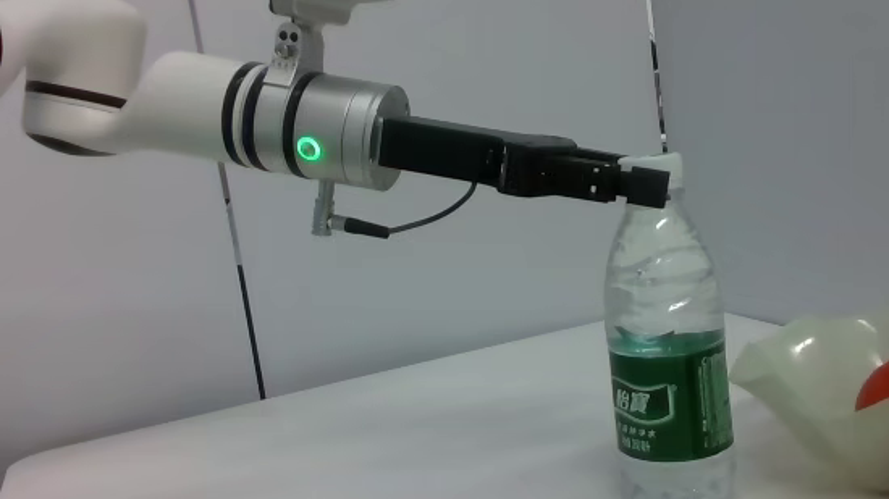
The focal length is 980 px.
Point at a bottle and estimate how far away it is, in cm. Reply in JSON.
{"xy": [663, 302], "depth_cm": 47.0}
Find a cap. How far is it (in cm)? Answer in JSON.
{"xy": [669, 162], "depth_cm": 47.5}
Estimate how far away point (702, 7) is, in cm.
84.6
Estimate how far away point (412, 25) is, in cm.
85.2
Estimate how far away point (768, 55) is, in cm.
78.1
